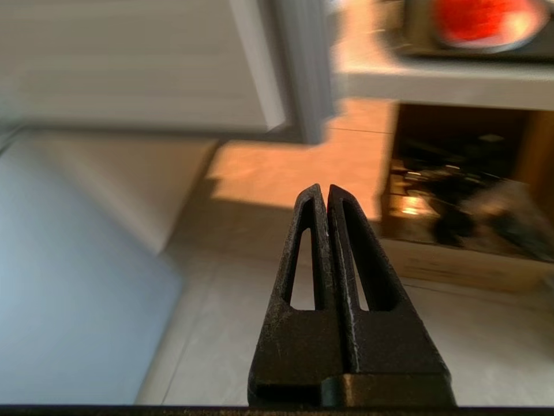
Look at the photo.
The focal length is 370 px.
Q1. How far does the camera sit from the spot at (x=154, y=322)?
A1. 1.066 meters

Q2. For the log: distance between the spot at (x=128, y=22) and the spot at (x=446, y=96)?
A2. 0.327 meters

Q3. Camera-to-spot at (x=453, y=342) range?
A3. 0.995 meters

Q4. please estimate depth for the spot at (x=173, y=375)
A4. 1.089 meters

Q5. the spot at (x=446, y=96) further than 0.6 meters from cam
A5. nope

Q6. Please compare the spot at (x=220, y=309) and the spot at (x=128, y=22) and say which is nearer to the camera.
A6. the spot at (x=128, y=22)

